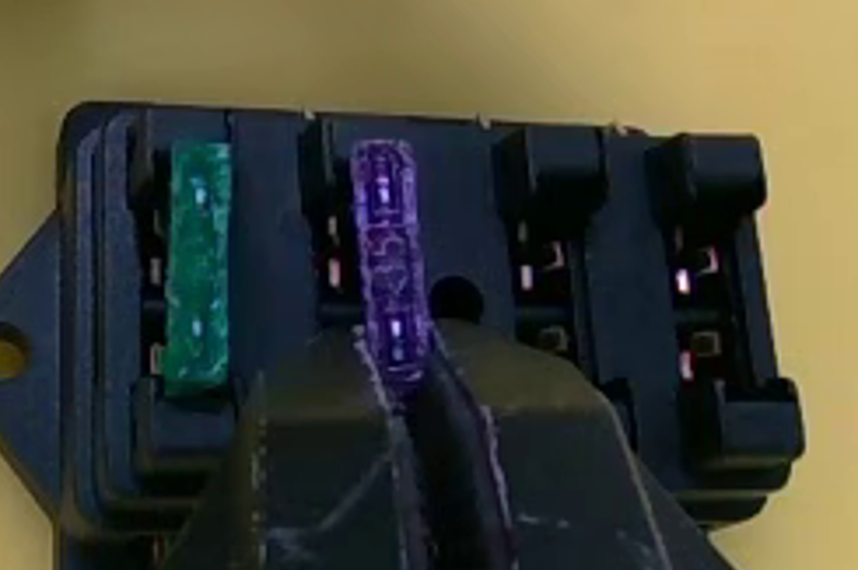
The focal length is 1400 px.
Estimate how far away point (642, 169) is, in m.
0.131
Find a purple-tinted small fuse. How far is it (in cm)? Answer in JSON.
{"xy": [397, 316], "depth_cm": 10.1}
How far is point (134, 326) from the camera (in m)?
0.118
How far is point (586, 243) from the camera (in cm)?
12.7
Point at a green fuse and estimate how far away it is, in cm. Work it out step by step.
Position in the image: (194, 354)
Edges: (194, 145), (194, 393)
Span in the image = 393 - 145 = 248 px
Physical span ≈ 2.1 cm
Depth = focal length * physical span / span in the image = 1400 * 2.1 / 248 = 11.9 cm
